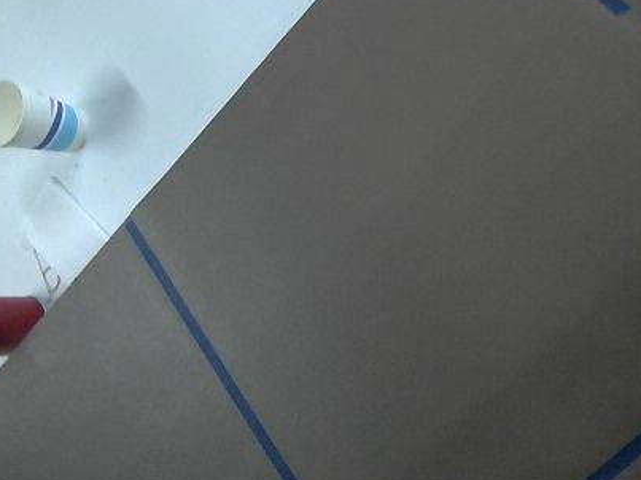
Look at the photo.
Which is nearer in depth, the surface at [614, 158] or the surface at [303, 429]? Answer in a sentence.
Of the two, the surface at [614, 158] and the surface at [303, 429], the one nearest the camera is the surface at [614, 158].

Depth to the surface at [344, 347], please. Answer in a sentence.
Looking through the camera, the surface at [344, 347] is about 57.0 cm away.

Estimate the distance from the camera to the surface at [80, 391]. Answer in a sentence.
The camera is separated from the surface at [80, 391] by 71.7 cm.

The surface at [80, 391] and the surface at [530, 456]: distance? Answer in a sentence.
A straight line from the surface at [80, 391] to the surface at [530, 456] would be 42.4 cm long.

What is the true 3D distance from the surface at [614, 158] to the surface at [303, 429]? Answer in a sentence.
The actual distance between the surface at [614, 158] and the surface at [303, 429] is close to 30.9 cm.

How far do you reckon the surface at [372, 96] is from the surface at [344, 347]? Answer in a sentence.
The segment joining the surface at [372, 96] and the surface at [344, 347] has a length of 19.5 cm.

